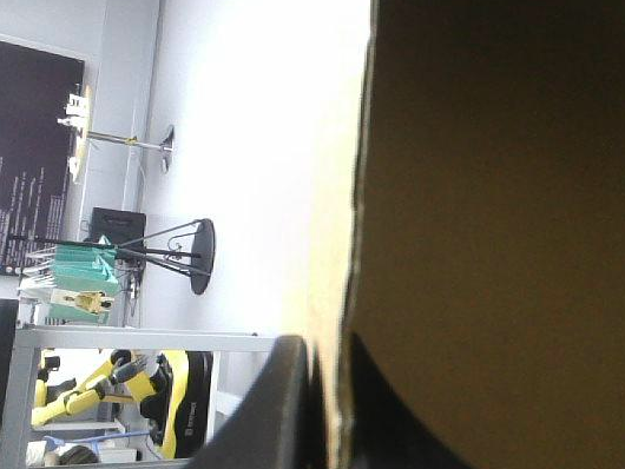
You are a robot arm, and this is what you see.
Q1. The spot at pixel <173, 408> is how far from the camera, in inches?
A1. Estimated at 106.1 in.

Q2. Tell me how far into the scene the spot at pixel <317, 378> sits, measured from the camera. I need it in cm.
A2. It's about 9.9 cm away.

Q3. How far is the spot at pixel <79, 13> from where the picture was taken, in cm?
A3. Looks like 434.0 cm.

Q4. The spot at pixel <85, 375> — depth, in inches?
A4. Looks like 116.2 in.

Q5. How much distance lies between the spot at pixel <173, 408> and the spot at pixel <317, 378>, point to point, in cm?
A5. About 278.0 cm, straight-line.

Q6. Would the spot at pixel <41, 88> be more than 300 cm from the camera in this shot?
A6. yep

